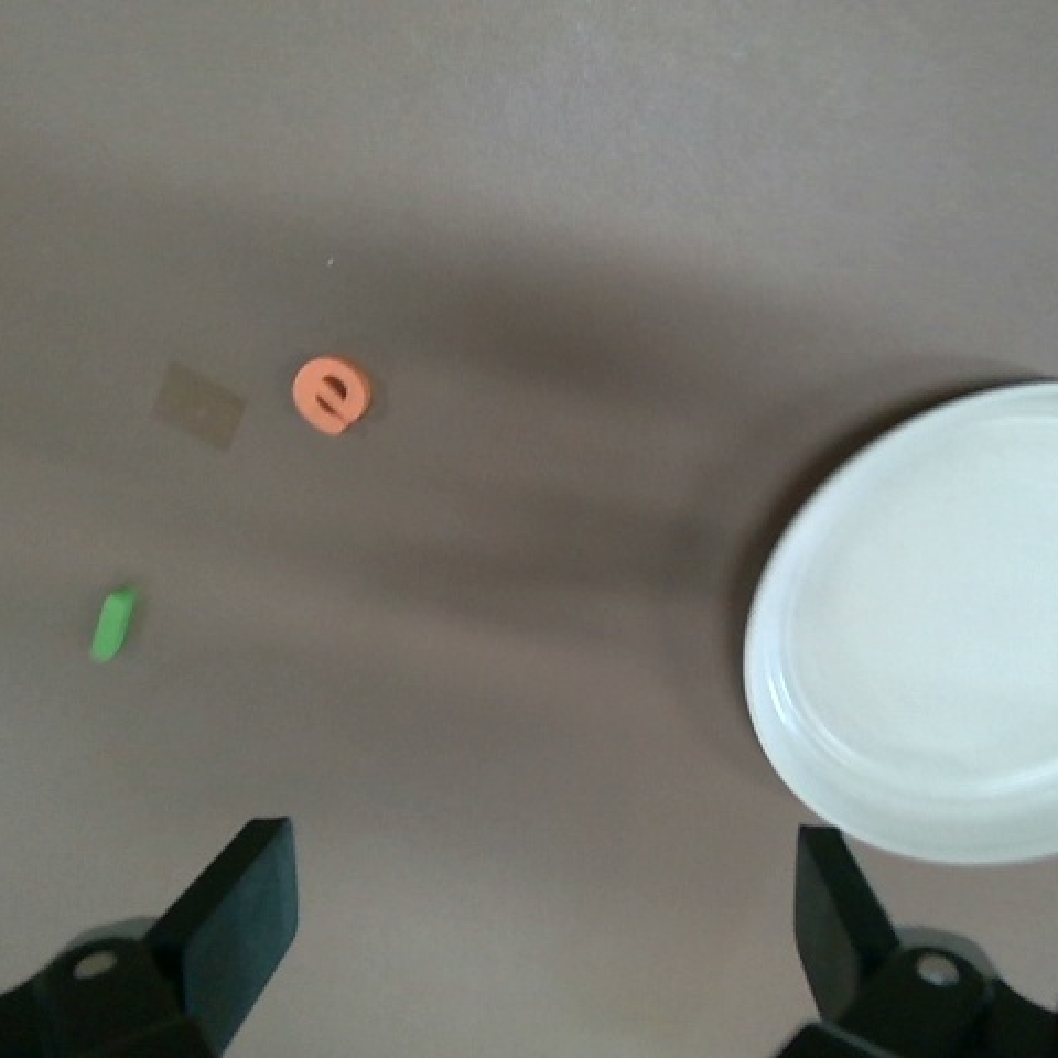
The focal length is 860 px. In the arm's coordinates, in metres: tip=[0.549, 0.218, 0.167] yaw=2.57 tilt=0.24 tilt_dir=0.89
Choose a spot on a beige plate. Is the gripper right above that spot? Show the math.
Beige plate: pixel (1023, 620)
Where the gripper would land: (588, 530)
Offset right in the image ≈ 0.169 m
Offset up in the image ≈ -0.035 m
Image right, in the arm's axes = (cos(yaw), sin(yaw)) = (cos(2.57), sin(2.57)) = (-0.841, 0.541)
Image up, in the arm's axes = (-sin(yaw), cos(yaw)) = (-0.541, -0.841)
Move = offset right × image right + offset up × image up = 0.169 × (-0.841, 0.541) + (-0.035) × (-0.541, -0.841) = (-0.123, 0.121) m
Goal = tip + move = (0.549, 0.218) + (-0.123, 0.121) = (0.426, 0.339) m
Distance to move = √((-0.123)² + 0.121²) = 0.173 m
Lined up (within 0.02 m)? 0.173 ≥ 0.02, so no
